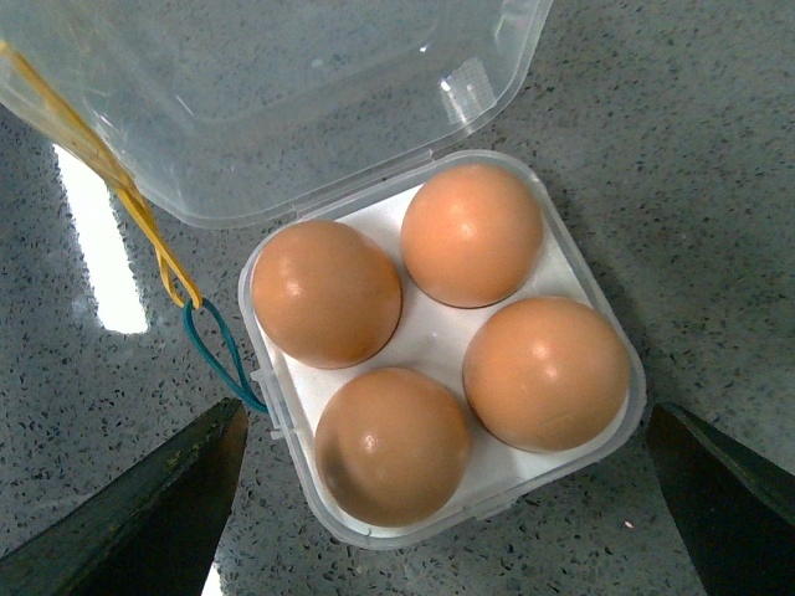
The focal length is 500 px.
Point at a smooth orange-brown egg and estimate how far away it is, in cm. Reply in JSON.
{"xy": [391, 445], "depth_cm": 11.8}
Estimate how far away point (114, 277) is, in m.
0.20
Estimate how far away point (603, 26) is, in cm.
21.4
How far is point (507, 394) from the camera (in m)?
0.12
